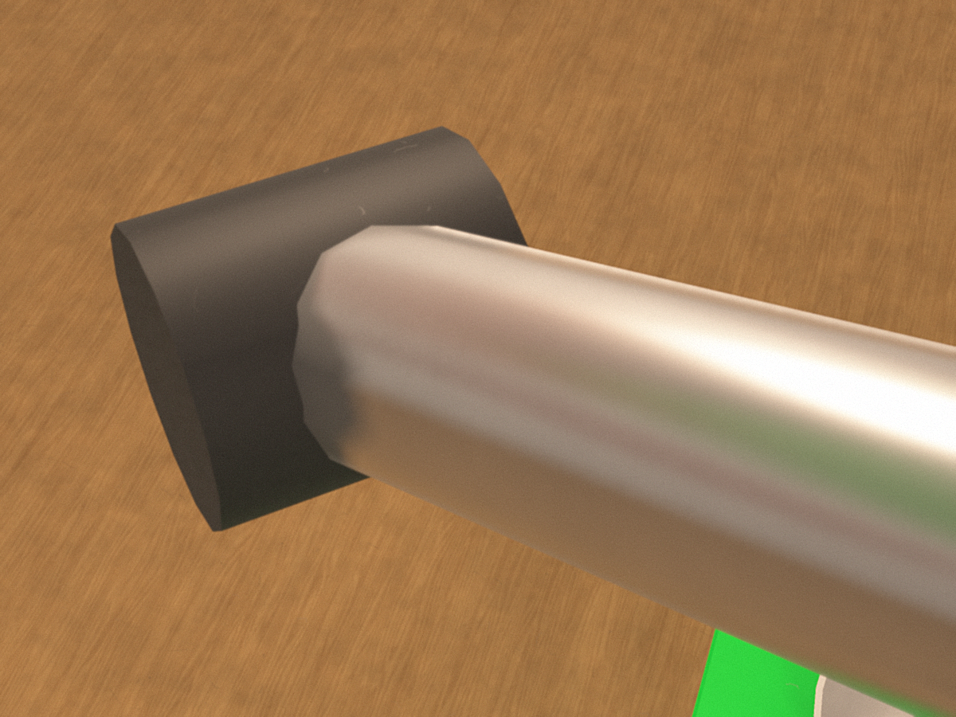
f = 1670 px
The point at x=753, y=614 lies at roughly 0.290 m from the camera.
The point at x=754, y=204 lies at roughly 2.241 m from the camera.
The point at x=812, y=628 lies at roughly 0.278 m from the camera.
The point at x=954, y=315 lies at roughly 2.101 m from the camera.
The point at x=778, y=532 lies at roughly 0.278 m from the camera.
